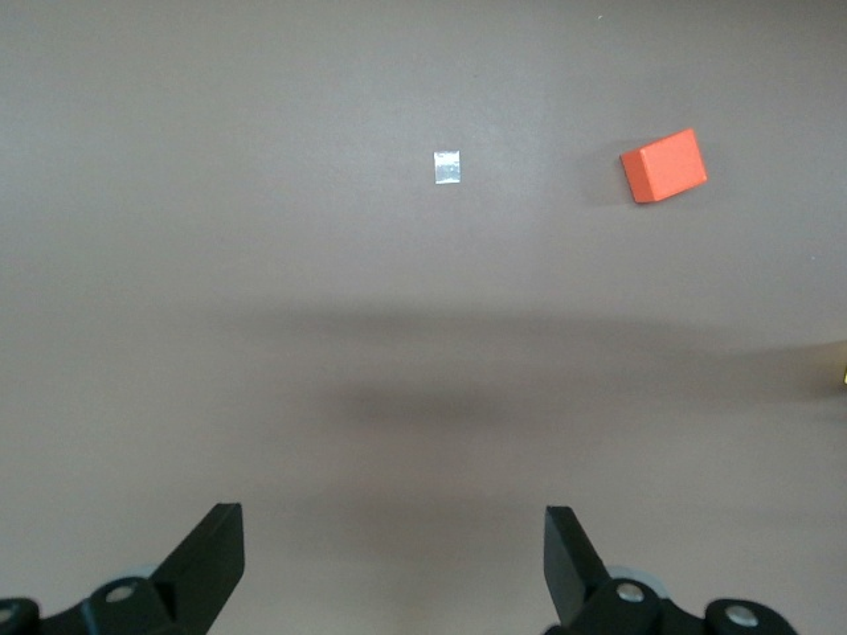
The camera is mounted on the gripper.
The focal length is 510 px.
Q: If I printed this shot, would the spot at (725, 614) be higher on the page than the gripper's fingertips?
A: no
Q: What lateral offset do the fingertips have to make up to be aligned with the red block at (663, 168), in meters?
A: right 0.219 m
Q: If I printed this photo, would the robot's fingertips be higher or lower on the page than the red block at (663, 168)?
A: lower
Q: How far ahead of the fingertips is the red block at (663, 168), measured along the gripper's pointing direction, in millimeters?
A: roughly 304 mm
